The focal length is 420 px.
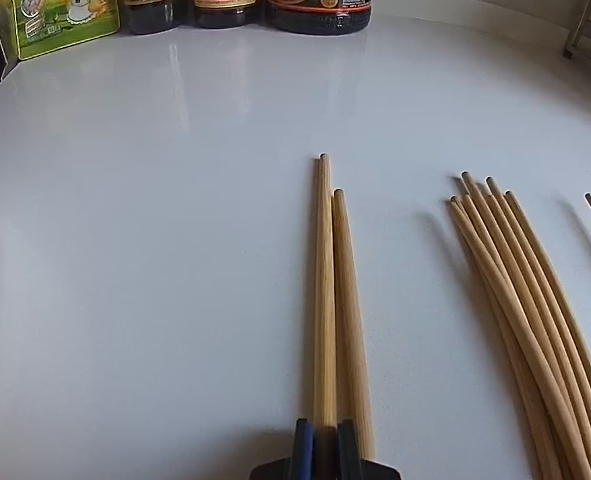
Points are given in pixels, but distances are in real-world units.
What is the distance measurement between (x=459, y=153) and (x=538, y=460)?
17.6 cm

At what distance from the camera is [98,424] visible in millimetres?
120

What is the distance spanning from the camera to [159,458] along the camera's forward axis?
11.4 centimetres

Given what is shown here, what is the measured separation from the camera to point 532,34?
0.423m

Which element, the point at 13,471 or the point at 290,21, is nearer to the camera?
the point at 13,471

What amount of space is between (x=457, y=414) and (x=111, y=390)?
0.124 m

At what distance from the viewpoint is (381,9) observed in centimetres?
41.7

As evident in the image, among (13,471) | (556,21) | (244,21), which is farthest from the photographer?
(556,21)

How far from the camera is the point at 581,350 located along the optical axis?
0.459 feet

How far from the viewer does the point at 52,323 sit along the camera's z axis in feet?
0.482

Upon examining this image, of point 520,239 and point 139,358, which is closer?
point 139,358

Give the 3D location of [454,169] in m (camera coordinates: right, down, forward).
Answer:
(0.088, -0.043, 0.219)

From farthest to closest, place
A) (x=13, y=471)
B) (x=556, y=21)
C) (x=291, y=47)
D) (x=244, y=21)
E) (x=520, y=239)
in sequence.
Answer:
(x=556, y=21) → (x=244, y=21) → (x=291, y=47) → (x=520, y=239) → (x=13, y=471)

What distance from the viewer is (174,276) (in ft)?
0.535

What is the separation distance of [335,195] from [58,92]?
260 millimetres

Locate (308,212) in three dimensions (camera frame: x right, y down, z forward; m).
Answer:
(0.006, -0.013, 0.189)

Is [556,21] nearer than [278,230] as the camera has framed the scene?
No

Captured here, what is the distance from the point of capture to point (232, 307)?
0.504ft

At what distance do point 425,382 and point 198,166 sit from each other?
15.3 centimetres

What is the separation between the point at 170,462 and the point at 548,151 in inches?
11.50

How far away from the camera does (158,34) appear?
1.190 ft

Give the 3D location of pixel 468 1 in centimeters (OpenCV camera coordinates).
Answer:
(19.2, -29.7, 40.3)

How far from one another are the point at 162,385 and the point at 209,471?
3.5 centimetres
